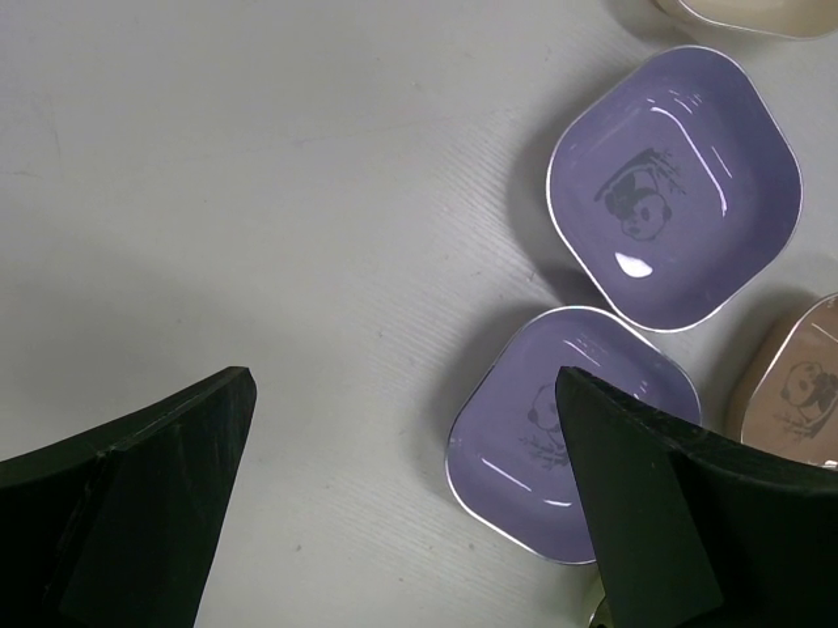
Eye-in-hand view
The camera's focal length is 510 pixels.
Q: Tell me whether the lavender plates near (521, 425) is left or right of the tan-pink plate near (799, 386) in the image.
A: Left.
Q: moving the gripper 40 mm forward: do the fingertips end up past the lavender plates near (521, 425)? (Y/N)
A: N.
